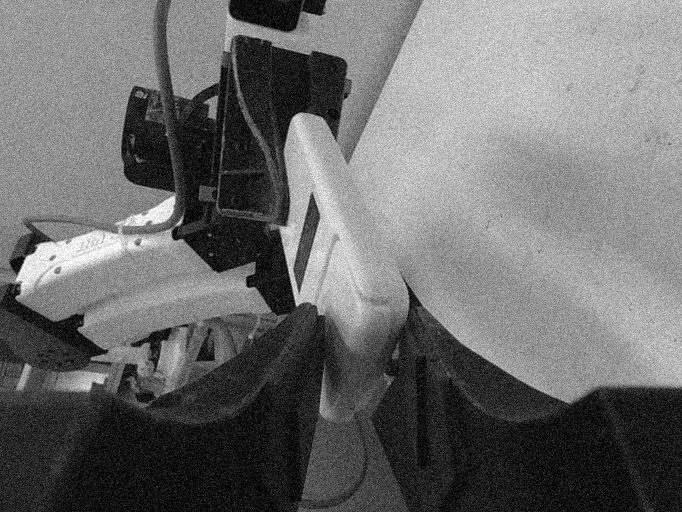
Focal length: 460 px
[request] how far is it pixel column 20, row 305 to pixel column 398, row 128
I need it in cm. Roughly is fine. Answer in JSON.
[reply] {"estimate_cm": 47}
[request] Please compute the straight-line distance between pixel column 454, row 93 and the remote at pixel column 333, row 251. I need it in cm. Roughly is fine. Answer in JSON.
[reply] {"estimate_cm": 44}
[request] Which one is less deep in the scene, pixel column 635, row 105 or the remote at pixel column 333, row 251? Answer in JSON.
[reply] {"estimate": "remote at pixel column 333, row 251"}
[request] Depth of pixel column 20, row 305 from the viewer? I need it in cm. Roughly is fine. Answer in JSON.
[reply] {"estimate_cm": 45}
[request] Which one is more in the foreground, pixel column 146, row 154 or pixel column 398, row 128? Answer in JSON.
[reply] {"estimate": "pixel column 146, row 154"}
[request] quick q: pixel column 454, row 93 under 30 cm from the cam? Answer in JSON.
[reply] {"estimate": false}
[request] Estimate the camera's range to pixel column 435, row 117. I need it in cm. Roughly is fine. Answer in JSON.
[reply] {"estimate_cm": 54}
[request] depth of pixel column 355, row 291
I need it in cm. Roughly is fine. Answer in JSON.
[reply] {"estimate_cm": 13}
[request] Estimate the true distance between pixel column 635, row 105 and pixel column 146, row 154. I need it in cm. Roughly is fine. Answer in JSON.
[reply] {"estimate_cm": 34}
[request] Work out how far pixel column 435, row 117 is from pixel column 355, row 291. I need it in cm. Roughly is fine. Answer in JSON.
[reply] {"estimate_cm": 46}
